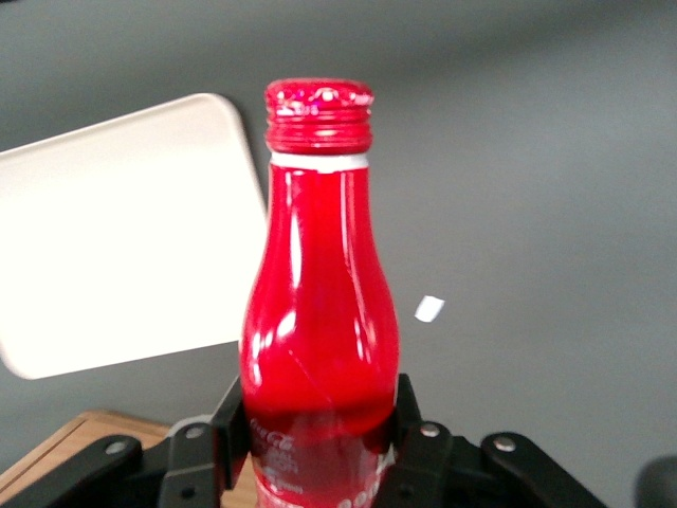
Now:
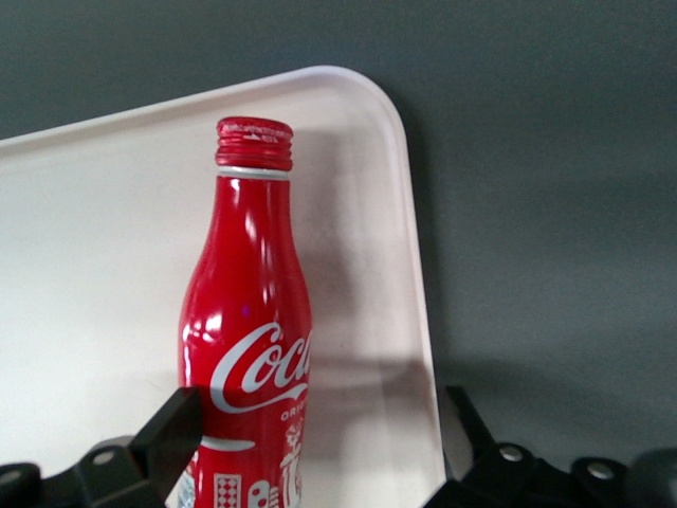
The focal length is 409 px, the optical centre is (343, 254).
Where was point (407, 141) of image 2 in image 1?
[242, 120]
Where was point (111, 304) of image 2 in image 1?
[124, 203]
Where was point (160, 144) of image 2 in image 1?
[139, 129]
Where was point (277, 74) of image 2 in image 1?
[186, 96]
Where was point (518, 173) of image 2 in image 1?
hidden
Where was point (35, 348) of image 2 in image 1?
[88, 231]
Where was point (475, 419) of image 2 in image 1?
on the gripper
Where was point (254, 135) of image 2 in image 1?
moved
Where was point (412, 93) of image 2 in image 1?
[241, 101]
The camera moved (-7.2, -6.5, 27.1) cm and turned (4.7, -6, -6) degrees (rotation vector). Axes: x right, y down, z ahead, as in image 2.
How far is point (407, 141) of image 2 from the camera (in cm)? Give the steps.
Same point in image 1: (242, 120)
Lens distortion: small
With the camera's turn undone = (242, 120) rotated by (-4.7, 6, 6) degrees = (300, 151)
Disparity in x = 300 - 407 = -107 px
Pixels from centre = 300 - 343 = -43 px
Depth = (focal length * move right - pixels from centre * move ahead) / disparity = (409 * (-7.2) - (-43) * 27.1) / (-107) = (-2944.8 - (-1165.3)) / (-107) = -1779.5 / (-107) = 16.6 cm
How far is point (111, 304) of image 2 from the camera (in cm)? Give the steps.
Same point in image 1: (124, 203)
Lens distortion: small
With the camera's turn undone = (124, 203) rotated by (-4.7, 6, 6) degrees = (182, 219)
Disparity in y = 219 - 304 = -85 px
Pixels from centre = 219 - 254 = -35 px
Depth = (focal length * move down - pixels from centre * move ahead) / disparity = (409 * (-6.5) - (-35) * 27.1) / (-85) = (-2658.5 - (-948.5)) / (-85) = -1710 / (-85) = 20.1 cm
